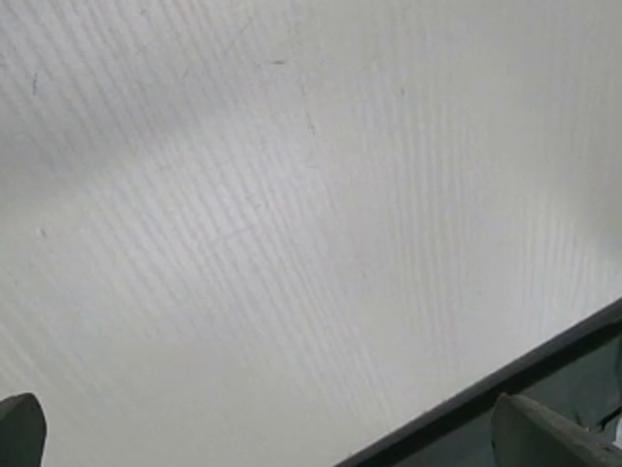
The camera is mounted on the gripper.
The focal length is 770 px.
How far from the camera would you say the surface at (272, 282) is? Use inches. ~11.0 inches
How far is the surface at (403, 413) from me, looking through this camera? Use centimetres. ~38.0 centimetres
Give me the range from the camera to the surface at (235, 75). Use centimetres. ~22.4 centimetres
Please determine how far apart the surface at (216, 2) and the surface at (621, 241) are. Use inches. ~9.9 inches
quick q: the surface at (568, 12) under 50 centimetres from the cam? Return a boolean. True
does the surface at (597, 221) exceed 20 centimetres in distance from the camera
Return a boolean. True
